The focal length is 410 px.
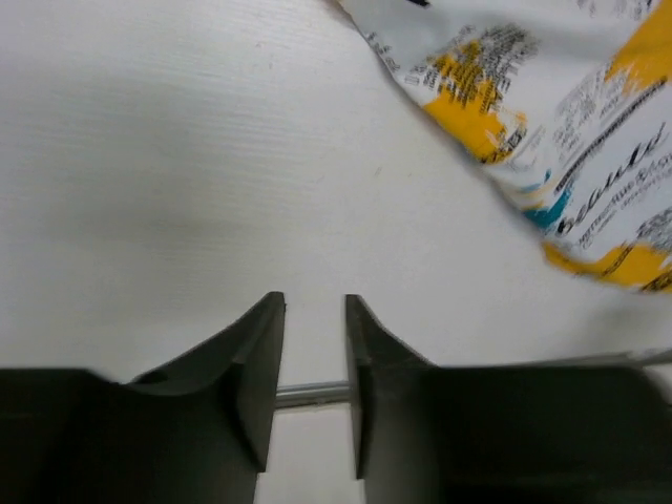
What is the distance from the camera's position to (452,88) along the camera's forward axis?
0.25 m

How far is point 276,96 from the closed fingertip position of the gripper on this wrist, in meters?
0.13

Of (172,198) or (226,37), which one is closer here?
(226,37)

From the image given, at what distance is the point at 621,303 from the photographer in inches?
18.80

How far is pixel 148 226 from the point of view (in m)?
0.24

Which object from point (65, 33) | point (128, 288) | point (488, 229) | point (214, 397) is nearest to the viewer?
point (214, 397)

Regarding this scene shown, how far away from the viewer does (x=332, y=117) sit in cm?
24.4

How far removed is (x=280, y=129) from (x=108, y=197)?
0.340ft

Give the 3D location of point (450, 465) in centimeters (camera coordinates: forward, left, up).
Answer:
(3.1, -0.9, -1.6)

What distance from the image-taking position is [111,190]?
22.6 centimetres

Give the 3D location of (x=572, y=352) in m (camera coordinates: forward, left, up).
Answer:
(0.503, -0.302, -0.119)

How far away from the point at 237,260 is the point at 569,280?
0.34 meters

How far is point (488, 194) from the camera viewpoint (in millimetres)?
317

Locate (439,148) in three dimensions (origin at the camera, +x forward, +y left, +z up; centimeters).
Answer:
(28.0, -7.6, 7.3)

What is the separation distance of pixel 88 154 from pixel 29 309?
0.353 ft

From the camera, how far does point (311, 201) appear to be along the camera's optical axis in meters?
0.27

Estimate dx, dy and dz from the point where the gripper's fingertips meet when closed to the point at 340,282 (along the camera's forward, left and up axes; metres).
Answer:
(0.167, -0.015, -0.004)

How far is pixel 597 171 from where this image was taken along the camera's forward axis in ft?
1.03

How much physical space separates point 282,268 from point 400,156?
0.11 m

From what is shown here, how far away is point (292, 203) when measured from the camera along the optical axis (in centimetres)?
26.6

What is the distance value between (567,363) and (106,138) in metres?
0.55

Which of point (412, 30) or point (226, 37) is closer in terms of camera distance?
point (226, 37)

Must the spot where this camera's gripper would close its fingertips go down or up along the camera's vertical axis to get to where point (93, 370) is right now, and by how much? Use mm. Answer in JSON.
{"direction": "down", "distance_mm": 63}

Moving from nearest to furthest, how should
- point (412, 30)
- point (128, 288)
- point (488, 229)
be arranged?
point (412, 30), point (128, 288), point (488, 229)

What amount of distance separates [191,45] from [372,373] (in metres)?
0.19

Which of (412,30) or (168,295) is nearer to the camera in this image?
(412,30)

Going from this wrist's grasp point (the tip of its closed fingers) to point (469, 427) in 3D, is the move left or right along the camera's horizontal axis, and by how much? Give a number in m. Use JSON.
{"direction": "right", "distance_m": 0.016}
